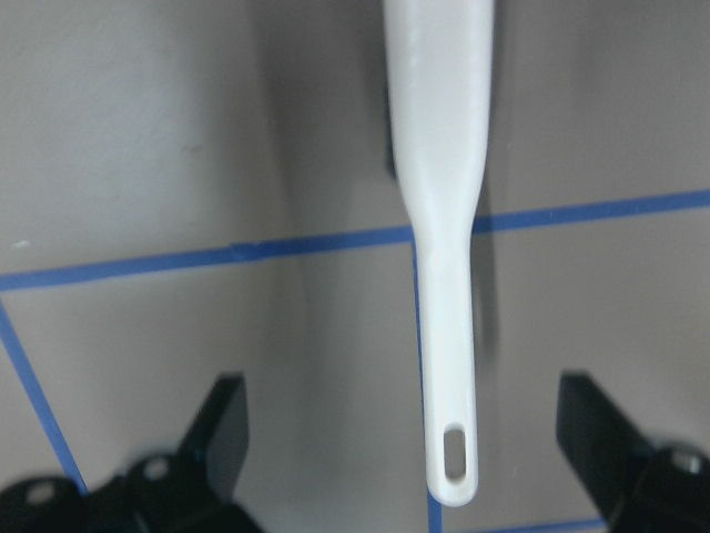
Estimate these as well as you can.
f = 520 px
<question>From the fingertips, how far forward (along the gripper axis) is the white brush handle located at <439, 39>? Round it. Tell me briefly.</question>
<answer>Approx. 4 centimetres.</answer>
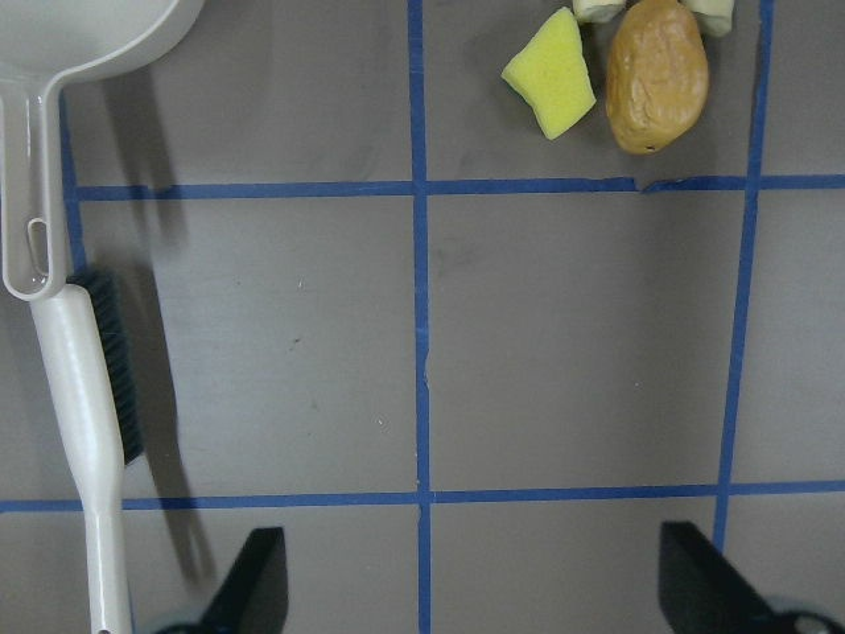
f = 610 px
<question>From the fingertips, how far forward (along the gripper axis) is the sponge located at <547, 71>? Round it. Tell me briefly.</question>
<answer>Approx. 25 centimetres.</answer>
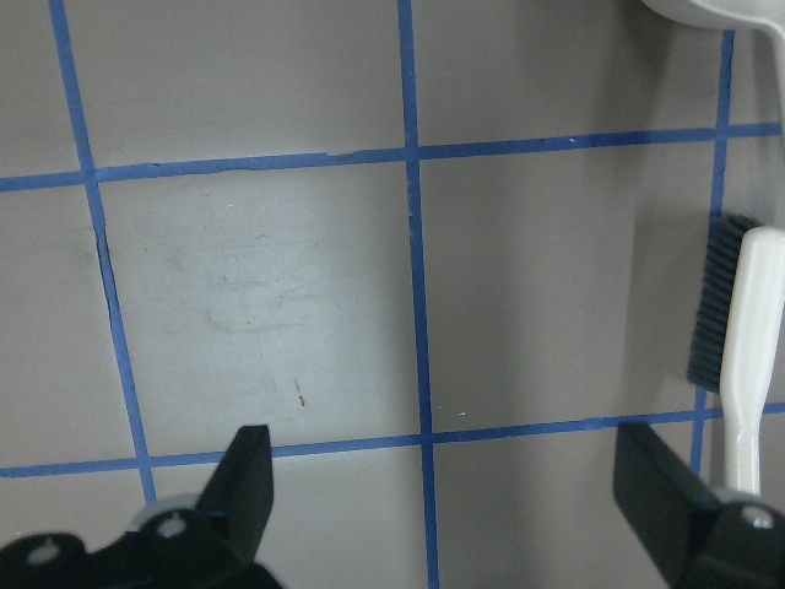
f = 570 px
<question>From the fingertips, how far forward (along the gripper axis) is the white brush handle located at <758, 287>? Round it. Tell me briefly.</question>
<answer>Approx. 27 centimetres.</answer>
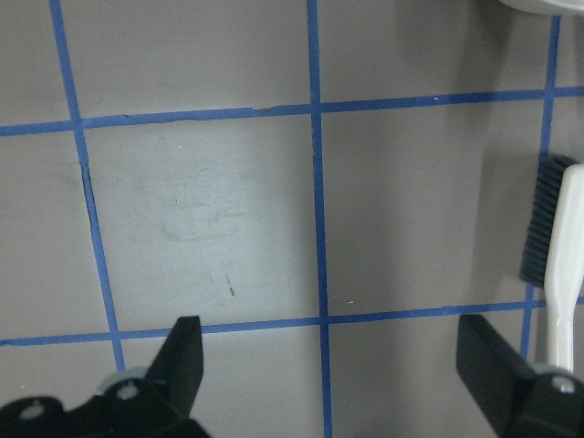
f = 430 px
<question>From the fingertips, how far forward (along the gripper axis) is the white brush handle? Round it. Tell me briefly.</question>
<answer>Approx. 27 centimetres.</answer>
